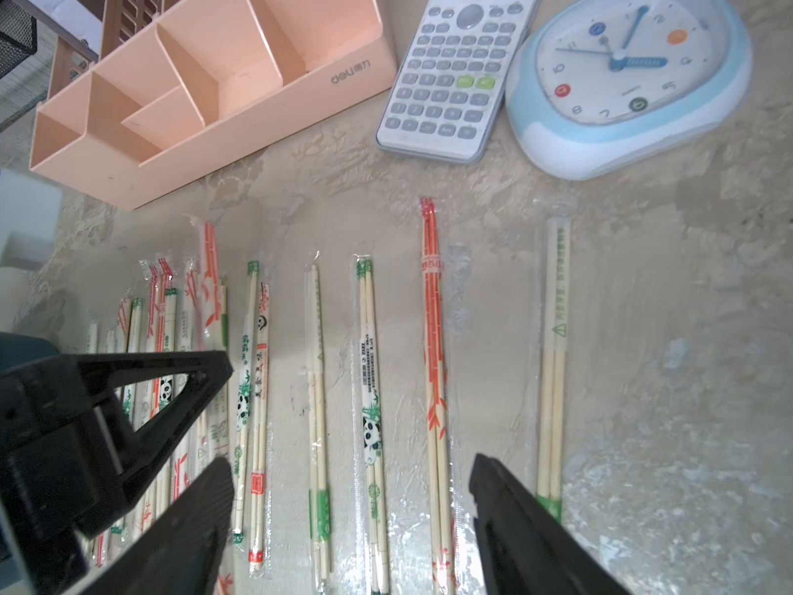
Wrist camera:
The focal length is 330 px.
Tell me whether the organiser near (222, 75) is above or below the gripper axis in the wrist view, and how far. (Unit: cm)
Up 12.0 cm
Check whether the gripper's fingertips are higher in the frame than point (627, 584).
Yes
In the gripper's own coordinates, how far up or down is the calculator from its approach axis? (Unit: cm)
Up 10.3 cm
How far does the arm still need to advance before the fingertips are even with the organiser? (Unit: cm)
30.4 cm
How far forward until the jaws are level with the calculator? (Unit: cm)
21.2 cm
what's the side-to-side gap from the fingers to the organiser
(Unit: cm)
Left 12.6 cm
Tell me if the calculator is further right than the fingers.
Yes
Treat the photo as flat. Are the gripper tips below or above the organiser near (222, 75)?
Below
